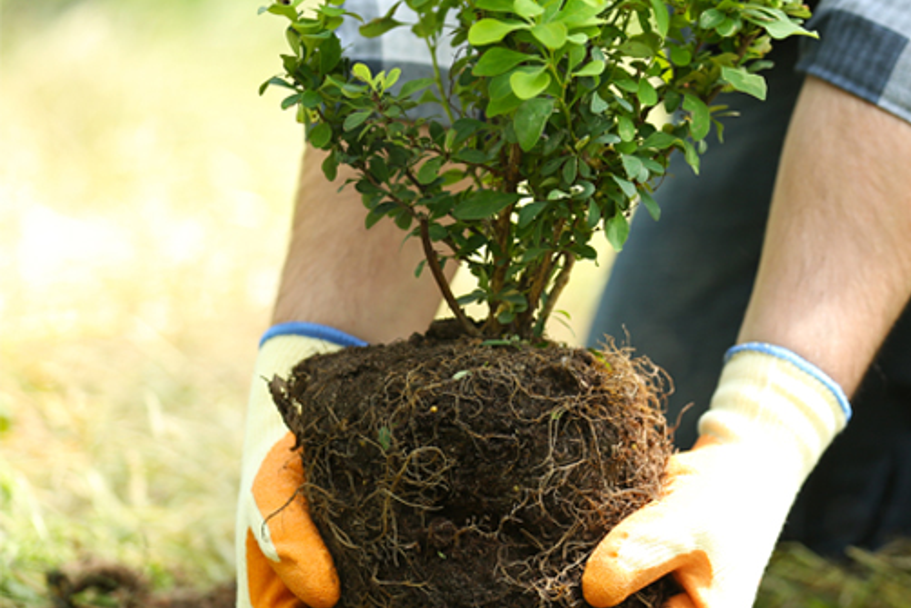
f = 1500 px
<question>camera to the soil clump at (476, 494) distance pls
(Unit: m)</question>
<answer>0.784 metres</answer>
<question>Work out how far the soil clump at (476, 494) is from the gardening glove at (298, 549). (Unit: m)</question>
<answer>0.103 metres</answer>
